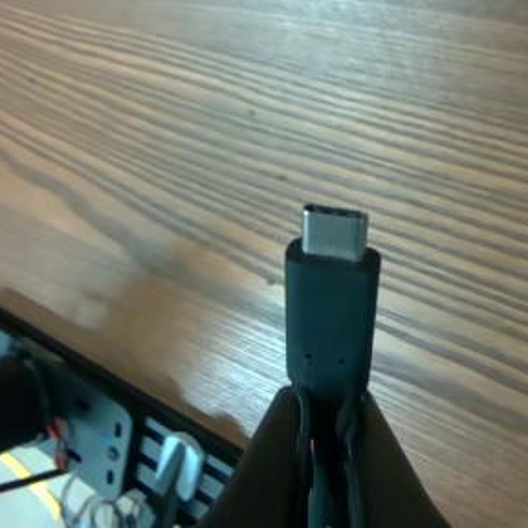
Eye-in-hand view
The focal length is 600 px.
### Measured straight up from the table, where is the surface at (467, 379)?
It's 0.0 inches up.

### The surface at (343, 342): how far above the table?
It's 8.2 inches up.

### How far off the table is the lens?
The camera is at 11.3 inches.

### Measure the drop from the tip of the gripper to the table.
I'd estimate 8.1 inches.

